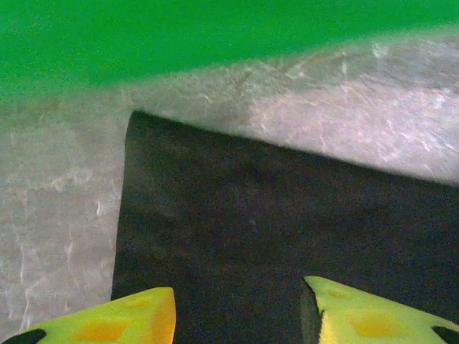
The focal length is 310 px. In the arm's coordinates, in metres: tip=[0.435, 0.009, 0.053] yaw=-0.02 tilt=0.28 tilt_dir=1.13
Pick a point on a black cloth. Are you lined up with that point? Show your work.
Black cloth: pixel (229, 217)
Where the gripper would land: (227, 244)
Error right in the picture ≈ 0.001 m
Error up in the picture ≈ 0.012 m
Picture right, in the arm's axes = (cos(yaw), sin(yaw)) = (cos(-0.02), sin(-0.02)) = (1.000, -0.020)
Picture up, in the arm's axes = (-sin(yaw), cos(yaw)) = (0.020, 1.000)
Move = error right × picture right + error up × picture up = 0.001 × (1.000, -0.020) + 0.012 × (0.020, 1.000) = (0.001, 0.012) m
New position = tip + move = (0.435, 0.009) + (0.001, 0.012) = (0.436, 0.021) m
Distance to move = √(0.001² + 0.012²) = 0.012 m
Lined up (within 0.02 m)? 0.012 < 0.02, so yes
